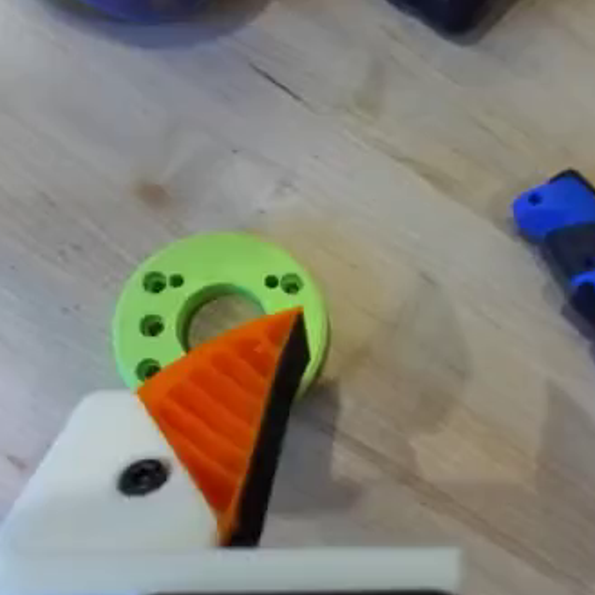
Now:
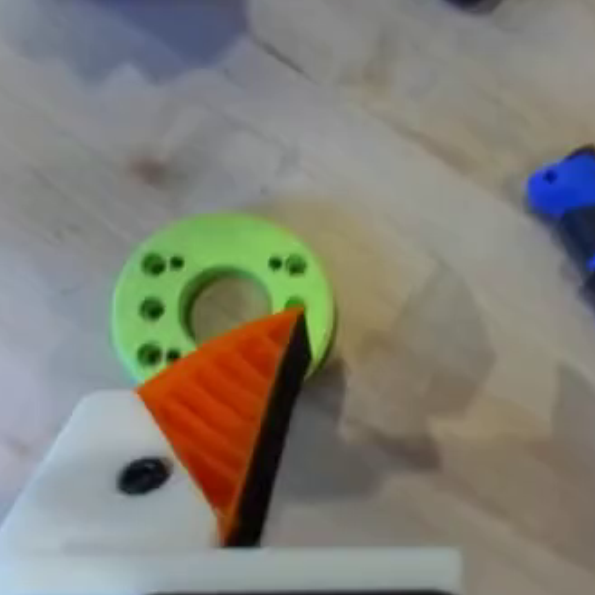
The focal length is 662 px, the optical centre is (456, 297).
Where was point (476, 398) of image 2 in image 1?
[465, 413]
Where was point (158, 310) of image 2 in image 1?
[157, 326]
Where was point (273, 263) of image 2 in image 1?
[270, 281]
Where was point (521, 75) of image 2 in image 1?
[507, 103]
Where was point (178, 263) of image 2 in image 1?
[177, 281]
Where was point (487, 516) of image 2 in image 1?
[475, 527]
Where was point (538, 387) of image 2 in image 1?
[524, 402]
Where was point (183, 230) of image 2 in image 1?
[183, 249]
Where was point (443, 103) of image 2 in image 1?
[433, 130]
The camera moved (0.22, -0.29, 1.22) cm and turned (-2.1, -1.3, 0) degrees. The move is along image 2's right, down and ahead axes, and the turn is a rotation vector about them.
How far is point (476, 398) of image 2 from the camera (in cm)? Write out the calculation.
In image 1: (465, 413)
Lens distortion: small
Without the rotation = (465, 413) rotated by (2.1, 1.3, 0) degrees = (480, 388)
Disparity in y = 388 − 398 = -10 px
Pixels from centre = 388 − 297 = 91 px
Depth = (focal length × move down − pixels from centre × move ahead) / disparity = (662 × (-0.29) − 91 × 1.22) / (-10) = (-191.98 − 111.02) / (-10) = -303 / (-10) = 30.3 cm
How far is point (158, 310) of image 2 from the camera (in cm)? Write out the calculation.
In image 1: (157, 326)
Lens distortion: small
Without the rotation = (157, 326) rotated by (2.1, 1.3, 0) degrees = (175, 302)
Disparity in x = 175 − 158 = 17 px
Pixels from centre = 175 − 456 = -281 px
Depth = (focal length × move right − pixels from centre × move ahead) / disparity = (662 × 0.22 − (-281) × 1.22) / 17 = (145.64 − (-342.82)) / 17 = 488.46 / 17 = 28.7 cm
